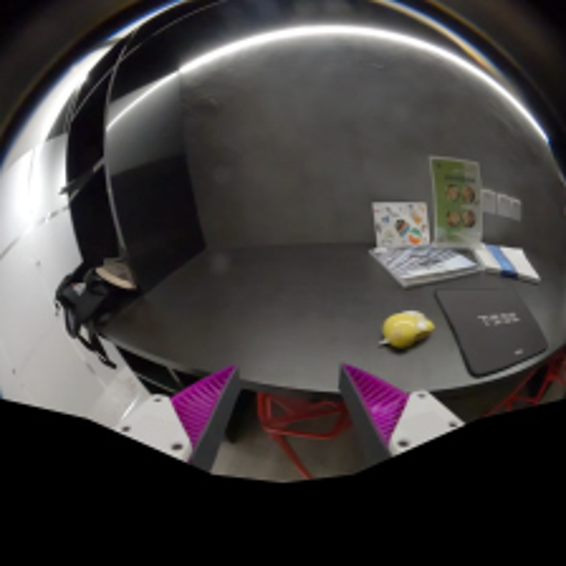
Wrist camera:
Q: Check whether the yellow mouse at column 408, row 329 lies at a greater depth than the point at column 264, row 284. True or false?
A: False.
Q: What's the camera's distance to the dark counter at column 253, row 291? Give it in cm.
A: 53.8 cm.
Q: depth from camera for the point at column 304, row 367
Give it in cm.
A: 31.1 cm.
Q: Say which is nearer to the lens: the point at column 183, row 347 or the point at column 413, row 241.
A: The point at column 183, row 347.
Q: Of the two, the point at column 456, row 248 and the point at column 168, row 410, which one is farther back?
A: The point at column 456, row 248.
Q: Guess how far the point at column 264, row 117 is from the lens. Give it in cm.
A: 63.5 cm.
